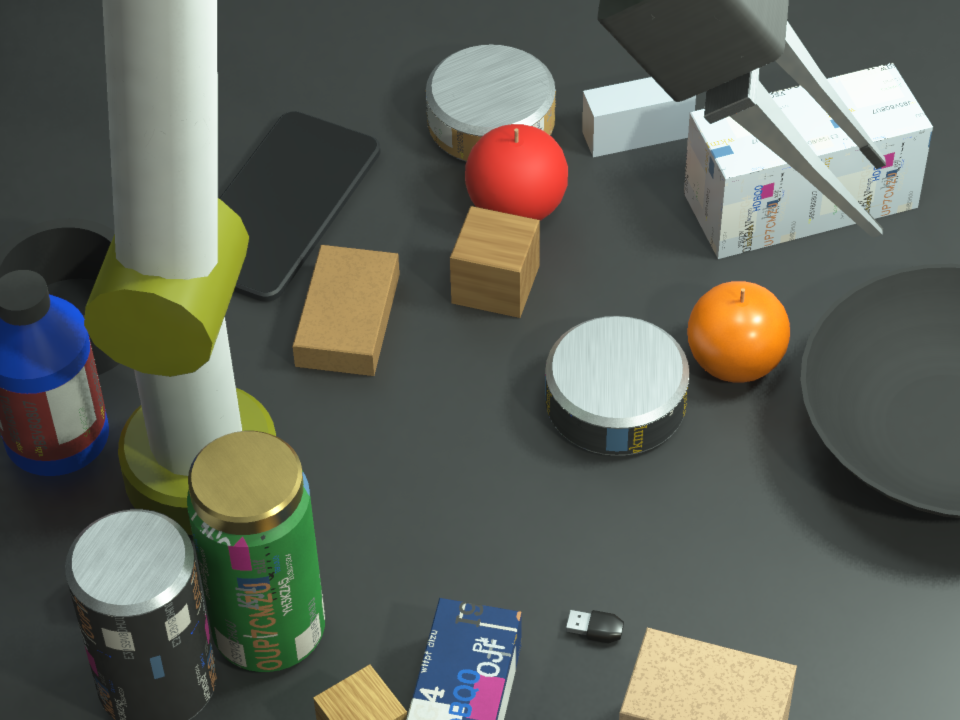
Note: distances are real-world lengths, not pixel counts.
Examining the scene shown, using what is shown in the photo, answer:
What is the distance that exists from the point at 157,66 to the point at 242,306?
39.4 cm

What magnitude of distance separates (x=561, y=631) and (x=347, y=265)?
11.29 inches

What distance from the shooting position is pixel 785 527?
136.5 cm

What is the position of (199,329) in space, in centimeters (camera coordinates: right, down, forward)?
(-14.5, -1.6, 122.5)

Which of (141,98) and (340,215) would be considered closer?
(141,98)

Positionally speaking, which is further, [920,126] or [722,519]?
[920,126]

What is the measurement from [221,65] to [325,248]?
20.5 cm

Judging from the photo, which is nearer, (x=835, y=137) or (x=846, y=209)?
(x=846, y=209)

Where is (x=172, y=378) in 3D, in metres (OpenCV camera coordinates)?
(-0.167, 0.010, 1.282)

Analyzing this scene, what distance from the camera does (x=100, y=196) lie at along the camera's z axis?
5.049 feet

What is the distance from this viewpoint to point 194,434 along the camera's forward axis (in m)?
1.322

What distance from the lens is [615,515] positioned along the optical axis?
1.372 m

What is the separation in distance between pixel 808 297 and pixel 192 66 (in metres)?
0.511

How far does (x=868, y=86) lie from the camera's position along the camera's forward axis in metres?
1.485

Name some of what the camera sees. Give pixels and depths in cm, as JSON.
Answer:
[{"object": "cube", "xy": [495, 261], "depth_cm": 143.8}]

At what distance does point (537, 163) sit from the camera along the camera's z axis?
4.838 feet

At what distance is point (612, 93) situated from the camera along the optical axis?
5.047 ft

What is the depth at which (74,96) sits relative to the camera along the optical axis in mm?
1598
